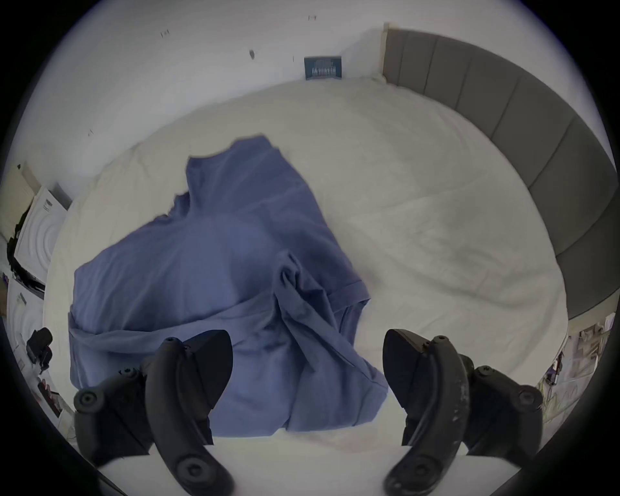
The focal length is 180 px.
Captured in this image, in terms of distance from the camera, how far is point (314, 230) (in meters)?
0.200

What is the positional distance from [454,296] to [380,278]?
0.098 m

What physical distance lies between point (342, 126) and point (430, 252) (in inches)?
11.60

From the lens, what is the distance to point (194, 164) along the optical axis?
282mm

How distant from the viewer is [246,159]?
271 millimetres

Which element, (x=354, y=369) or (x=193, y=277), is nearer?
(x=354, y=369)

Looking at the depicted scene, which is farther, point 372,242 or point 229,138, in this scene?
point 229,138

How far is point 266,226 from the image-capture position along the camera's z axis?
21.5 cm

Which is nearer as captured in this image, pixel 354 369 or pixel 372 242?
pixel 354 369

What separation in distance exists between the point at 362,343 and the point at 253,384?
116mm

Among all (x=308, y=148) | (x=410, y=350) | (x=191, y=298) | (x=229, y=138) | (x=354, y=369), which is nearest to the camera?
(x=410, y=350)

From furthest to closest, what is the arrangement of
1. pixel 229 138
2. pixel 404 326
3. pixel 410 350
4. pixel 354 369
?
pixel 229 138 > pixel 404 326 > pixel 354 369 > pixel 410 350

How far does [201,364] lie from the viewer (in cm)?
7.4

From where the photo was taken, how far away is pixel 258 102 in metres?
0.454

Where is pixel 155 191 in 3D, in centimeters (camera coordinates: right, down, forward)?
(-32.9, -12.1, 28.5)

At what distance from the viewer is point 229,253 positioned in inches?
7.99

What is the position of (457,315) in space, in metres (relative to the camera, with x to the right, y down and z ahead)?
(0.170, 0.077, 0.158)

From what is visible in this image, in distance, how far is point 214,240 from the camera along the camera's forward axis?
0.211 m

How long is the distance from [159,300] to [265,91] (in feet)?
2.482

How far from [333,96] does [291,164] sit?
38.0 centimetres

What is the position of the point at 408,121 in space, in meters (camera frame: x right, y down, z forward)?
(0.235, -0.304, 0.329)

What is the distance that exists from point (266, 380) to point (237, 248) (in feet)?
0.482

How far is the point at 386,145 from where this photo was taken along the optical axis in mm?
282
